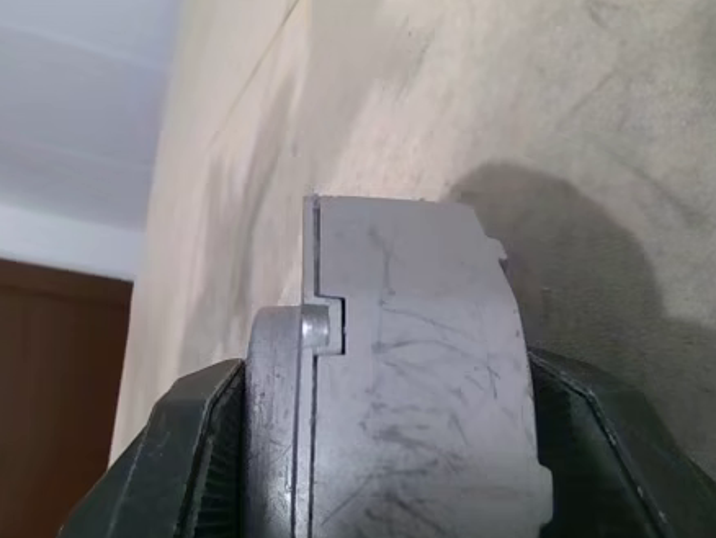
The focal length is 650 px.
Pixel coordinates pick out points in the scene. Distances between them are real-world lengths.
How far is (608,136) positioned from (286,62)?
21.5cm

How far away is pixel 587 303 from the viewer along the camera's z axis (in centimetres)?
10.4

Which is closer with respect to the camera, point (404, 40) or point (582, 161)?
point (582, 161)

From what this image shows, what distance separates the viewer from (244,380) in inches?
3.42

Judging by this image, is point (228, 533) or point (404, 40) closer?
point (228, 533)

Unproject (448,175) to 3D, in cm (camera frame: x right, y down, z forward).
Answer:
(2.1, -2.1, 15.1)

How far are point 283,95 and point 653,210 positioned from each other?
0.731ft

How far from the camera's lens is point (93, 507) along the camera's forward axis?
0.063 m

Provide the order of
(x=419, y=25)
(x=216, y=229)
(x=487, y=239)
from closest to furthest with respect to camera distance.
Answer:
(x=487, y=239) < (x=419, y=25) < (x=216, y=229)

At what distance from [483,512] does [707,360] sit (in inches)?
1.50

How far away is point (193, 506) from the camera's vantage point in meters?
0.063

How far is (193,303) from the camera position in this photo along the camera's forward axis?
1.344 ft

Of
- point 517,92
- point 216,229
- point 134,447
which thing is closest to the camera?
point 134,447

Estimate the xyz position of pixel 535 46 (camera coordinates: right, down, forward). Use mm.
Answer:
(34, -42, 128)

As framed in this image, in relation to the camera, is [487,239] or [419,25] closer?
[487,239]

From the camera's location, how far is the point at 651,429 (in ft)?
0.232

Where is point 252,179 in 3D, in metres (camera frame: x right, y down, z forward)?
(-0.052, -0.044, 0.320)

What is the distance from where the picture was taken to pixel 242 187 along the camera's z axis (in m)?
0.335

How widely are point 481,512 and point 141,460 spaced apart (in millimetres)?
37

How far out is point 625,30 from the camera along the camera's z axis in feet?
0.353

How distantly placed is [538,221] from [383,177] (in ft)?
0.237

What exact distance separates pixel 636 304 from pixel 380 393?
0.147 ft

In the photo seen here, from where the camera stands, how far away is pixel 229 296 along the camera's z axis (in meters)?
0.323
